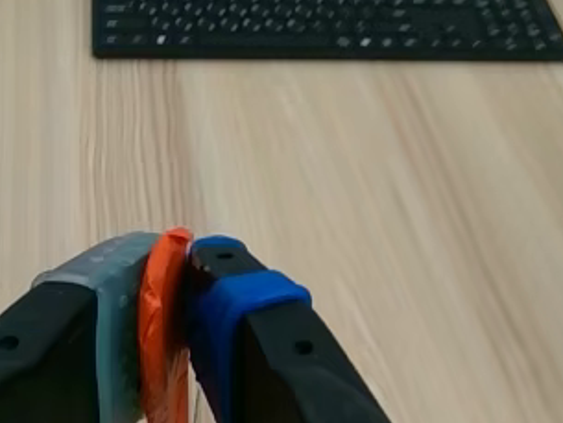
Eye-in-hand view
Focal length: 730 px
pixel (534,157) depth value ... 22 in
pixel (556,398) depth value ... 17 in
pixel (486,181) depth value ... 21 in
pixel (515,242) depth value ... 20 in
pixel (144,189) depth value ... 19 in
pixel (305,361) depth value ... 3 in
